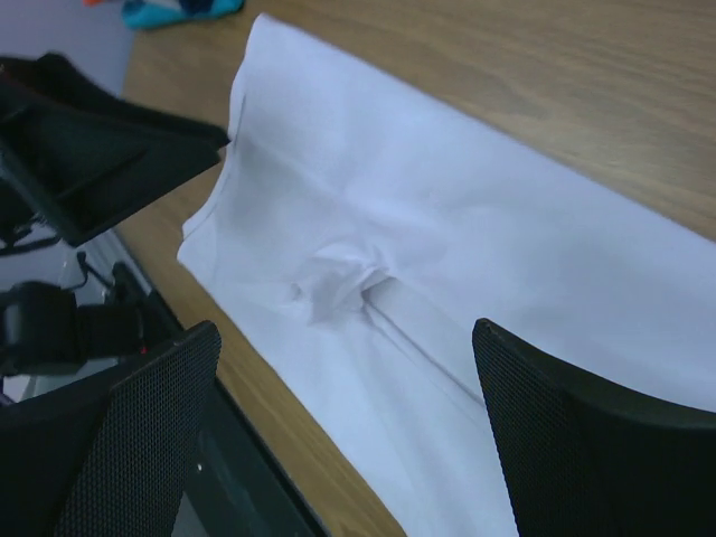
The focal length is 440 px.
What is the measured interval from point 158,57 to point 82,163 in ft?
1.19

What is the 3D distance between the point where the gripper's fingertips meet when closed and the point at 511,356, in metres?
0.06

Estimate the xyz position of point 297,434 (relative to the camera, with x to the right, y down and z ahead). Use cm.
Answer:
(-5.1, 12.9, 34.5)

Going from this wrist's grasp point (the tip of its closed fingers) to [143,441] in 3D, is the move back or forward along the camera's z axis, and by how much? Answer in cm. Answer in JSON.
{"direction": "back", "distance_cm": 5.2}

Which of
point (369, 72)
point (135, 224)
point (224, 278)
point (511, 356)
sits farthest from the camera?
point (135, 224)

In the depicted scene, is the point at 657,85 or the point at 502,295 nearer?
the point at 657,85

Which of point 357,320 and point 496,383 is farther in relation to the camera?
point 357,320

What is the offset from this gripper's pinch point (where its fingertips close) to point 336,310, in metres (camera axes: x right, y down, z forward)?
(-0.012, 0.008, 0.162)

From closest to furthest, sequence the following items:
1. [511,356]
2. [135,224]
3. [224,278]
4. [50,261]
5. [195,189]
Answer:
[511,356] < [224,278] < [195,189] < [135,224] < [50,261]

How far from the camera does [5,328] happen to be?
1.302ft

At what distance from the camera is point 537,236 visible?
22.4cm

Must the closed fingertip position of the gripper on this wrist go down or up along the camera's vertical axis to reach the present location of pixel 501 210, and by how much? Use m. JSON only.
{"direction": "up", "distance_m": 0.052}

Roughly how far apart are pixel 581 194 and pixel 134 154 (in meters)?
0.22

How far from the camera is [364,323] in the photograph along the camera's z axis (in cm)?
29.4

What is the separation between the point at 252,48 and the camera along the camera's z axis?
1.212 ft

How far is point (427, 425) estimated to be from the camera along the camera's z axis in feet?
0.86

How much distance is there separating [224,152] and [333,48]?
0.15 metres

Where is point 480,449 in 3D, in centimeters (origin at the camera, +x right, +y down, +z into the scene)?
(6.6, 9.9, 24.2)

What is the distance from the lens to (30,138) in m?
0.20

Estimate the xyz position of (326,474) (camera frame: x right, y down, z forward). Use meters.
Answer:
(-0.026, 0.151, 0.324)

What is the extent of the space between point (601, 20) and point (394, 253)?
160 millimetres

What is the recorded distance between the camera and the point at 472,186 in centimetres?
24.5

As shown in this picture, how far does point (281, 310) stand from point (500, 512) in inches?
8.13

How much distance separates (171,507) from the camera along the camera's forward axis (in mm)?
111

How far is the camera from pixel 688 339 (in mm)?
184

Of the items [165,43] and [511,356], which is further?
[165,43]

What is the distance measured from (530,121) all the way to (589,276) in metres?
0.09
